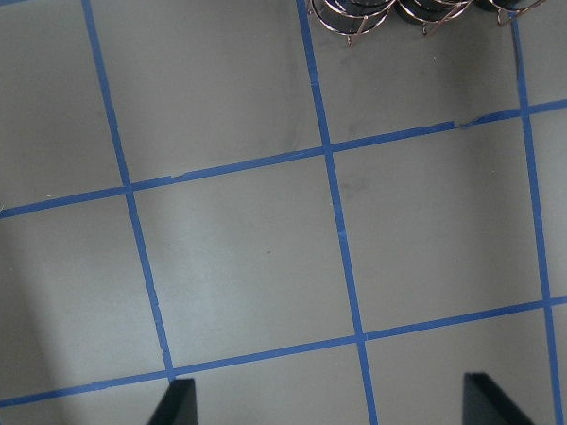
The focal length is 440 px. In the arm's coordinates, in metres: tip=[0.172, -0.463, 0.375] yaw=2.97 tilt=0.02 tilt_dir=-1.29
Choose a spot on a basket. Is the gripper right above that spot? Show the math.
Basket: pixel (405, 11)
Where the gripper would land: (307, 248)
Offset right in the image: about 0.105 m
Offset up in the image: about 0.258 m
Image right, in the arm's axes = (cos(yaw), sin(yaw)) = (cos(2.97), sin(2.97)) = (-0.985, 0.171)
Image up, in the arm's axes = (-sin(yaw), cos(yaw)) = (-0.171, -0.985)
Move = offset right * image right + offset up * image up = 0.105 * (-0.985, 0.171) + 0.258 * (-0.171, -0.985) = (-0.148, -0.236) m
Goal = tip + move = (0.172, -0.463) + (-0.148, -0.236) = (0.024, -0.699) m
Distance to move = sqrt((-0.148)^2 + (-0.236)^2) = 0.279 m
Lined up (within 0.02 m)? 0.279 >= 0.02, so no
